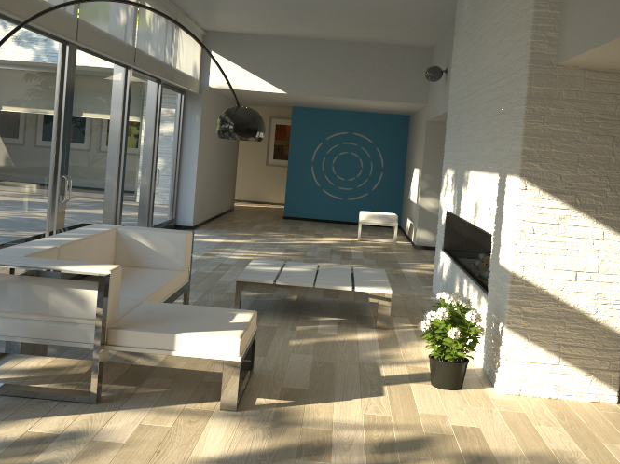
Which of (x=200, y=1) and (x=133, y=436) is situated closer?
(x=133, y=436)

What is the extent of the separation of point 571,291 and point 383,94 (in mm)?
7945

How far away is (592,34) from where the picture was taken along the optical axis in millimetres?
4050

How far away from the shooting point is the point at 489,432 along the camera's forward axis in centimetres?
421

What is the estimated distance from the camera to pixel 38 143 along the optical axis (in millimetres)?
6398

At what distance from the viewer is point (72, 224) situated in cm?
740

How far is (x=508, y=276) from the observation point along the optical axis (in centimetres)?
488

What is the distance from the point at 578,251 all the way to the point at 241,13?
6.86m

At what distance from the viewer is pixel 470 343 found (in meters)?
4.86

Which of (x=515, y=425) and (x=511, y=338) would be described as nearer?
(x=515, y=425)

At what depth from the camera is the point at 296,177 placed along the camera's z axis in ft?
52.6

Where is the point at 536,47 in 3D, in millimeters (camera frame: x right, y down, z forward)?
(1320, -1077, 4742)

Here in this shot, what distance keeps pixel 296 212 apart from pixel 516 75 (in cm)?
1115

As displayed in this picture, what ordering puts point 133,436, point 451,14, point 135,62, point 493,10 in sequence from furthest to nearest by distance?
point 451,14
point 135,62
point 493,10
point 133,436

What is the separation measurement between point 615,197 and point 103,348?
117 inches

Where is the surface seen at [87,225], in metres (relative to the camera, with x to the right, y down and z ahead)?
(-1.70, -0.06, 6.33)

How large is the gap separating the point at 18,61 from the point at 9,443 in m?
3.20

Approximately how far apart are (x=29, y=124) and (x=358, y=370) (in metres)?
3.07

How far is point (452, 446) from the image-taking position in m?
3.97

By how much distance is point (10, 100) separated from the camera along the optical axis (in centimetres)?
579

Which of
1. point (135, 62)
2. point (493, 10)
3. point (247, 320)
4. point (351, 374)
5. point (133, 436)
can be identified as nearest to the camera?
point (133, 436)

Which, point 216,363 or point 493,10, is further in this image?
point 493,10

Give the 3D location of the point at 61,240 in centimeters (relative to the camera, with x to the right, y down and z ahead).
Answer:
(-156, 5, 521)
